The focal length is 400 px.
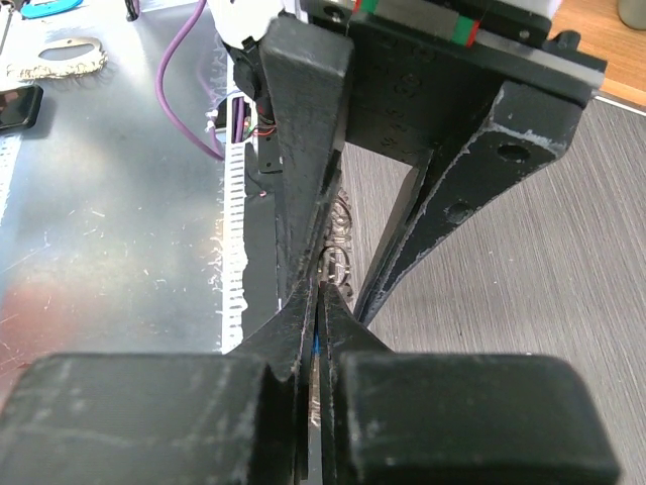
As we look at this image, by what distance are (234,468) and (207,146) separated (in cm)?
56.0

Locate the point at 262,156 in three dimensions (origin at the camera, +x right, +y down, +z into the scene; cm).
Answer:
(-8.1, -11.4, 52.2)

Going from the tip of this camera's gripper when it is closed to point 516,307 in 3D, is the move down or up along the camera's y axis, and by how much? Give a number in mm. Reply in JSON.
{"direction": "down", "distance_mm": 52}

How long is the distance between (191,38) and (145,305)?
0.43 m

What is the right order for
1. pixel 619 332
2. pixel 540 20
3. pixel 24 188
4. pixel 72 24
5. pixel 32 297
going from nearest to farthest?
pixel 540 20 < pixel 619 332 < pixel 32 297 < pixel 24 188 < pixel 72 24

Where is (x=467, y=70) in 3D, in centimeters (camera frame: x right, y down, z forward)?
(3.6, -4.3, 9.7)

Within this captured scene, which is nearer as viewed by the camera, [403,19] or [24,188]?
[403,19]

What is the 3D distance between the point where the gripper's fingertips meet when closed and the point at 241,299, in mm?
333

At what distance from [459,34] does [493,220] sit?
39.7 cm

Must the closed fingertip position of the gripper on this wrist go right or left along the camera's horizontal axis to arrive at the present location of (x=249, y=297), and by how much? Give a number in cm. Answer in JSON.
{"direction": "left", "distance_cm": 8.5}

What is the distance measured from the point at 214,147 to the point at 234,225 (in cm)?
12.7

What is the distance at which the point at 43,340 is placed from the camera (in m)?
0.48

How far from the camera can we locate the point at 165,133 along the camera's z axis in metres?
0.57

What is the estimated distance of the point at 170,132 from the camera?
566 millimetres

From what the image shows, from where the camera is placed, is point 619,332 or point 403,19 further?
point 619,332

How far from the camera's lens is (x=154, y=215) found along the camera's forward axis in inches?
20.54

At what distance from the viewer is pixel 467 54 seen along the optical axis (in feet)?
0.31

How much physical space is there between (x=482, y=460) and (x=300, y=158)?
0.11 meters

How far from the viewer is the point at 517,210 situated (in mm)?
455

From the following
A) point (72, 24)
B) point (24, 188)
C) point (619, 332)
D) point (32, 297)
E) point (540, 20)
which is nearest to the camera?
point (540, 20)

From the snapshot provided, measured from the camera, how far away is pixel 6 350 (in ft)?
1.60

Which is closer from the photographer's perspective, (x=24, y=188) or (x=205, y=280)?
(x=205, y=280)

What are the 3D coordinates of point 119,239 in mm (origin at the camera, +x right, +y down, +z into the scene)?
(-269, -3, 517)

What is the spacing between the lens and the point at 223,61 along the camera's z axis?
1.966ft

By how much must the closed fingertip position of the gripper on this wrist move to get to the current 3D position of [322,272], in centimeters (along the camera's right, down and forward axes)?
(0.2, -0.6, 1.0)

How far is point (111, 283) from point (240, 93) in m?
0.32

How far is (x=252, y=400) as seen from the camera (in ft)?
0.12
